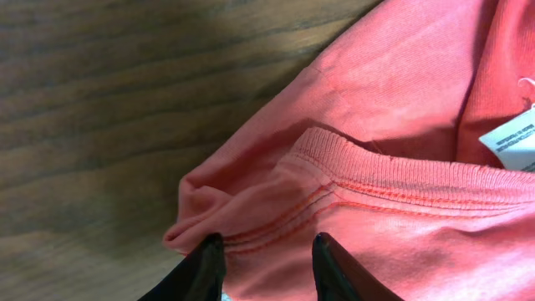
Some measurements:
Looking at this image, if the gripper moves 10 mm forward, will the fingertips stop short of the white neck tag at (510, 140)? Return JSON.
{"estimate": true}
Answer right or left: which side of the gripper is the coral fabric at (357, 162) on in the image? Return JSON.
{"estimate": "right"}
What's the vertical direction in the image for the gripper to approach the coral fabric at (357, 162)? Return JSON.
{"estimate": "up"}
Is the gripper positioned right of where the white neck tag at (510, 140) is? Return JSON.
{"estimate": false}
